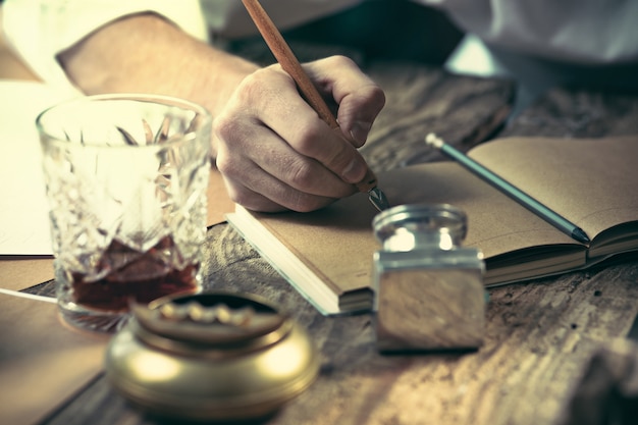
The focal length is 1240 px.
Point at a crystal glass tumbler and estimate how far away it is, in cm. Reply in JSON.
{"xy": [123, 202], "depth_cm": 54.8}
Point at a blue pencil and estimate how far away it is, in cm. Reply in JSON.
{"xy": [509, 190], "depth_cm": 65.4}
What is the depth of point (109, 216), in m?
0.545
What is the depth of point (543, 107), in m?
0.855
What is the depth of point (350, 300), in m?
0.557
